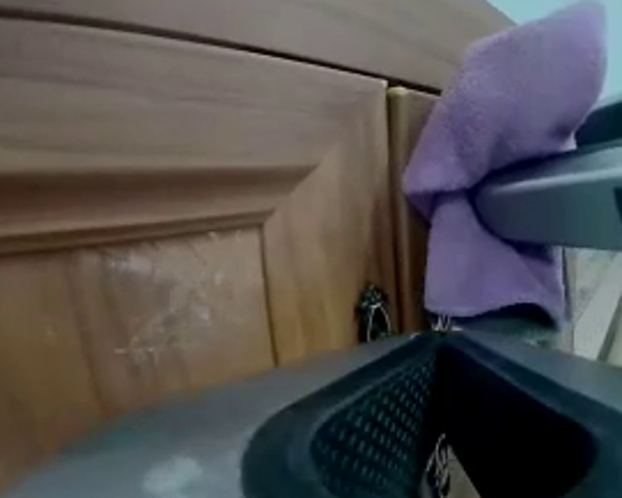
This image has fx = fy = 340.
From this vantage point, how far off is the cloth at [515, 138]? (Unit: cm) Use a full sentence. The cloth at [515, 138] lies at roughly 10.0 cm from the camera.
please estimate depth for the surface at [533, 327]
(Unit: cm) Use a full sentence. The camera sees the surface at [533, 327] at a depth of 12.3 cm.
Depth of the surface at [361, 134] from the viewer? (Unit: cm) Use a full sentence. The camera sees the surface at [361, 134] at a depth of 12.3 cm.
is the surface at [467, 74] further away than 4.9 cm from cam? Yes.
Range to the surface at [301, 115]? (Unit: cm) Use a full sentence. From where the picture was taken, the surface at [301, 115] is about 10.9 cm away.
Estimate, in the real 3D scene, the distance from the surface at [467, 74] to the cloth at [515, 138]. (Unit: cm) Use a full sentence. Measured in 3D, the distance from the surface at [467, 74] to the cloth at [515, 138] is 2.9 cm.
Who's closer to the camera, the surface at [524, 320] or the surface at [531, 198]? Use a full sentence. When the surface at [524, 320] and the surface at [531, 198] are compared by distance to the camera, the closer is the surface at [531, 198].
